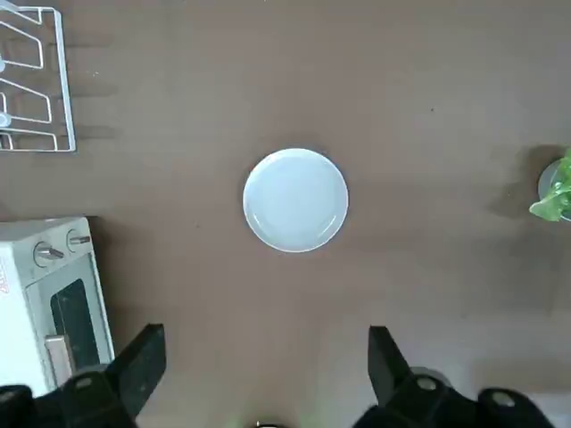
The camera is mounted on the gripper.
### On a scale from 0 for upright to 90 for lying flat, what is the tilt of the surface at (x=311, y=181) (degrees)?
88°

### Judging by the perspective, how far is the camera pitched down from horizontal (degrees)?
80°

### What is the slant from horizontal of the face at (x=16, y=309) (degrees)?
2°

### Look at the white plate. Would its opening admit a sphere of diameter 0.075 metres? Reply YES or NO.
YES

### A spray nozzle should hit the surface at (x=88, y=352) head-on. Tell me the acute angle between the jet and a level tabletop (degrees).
5°

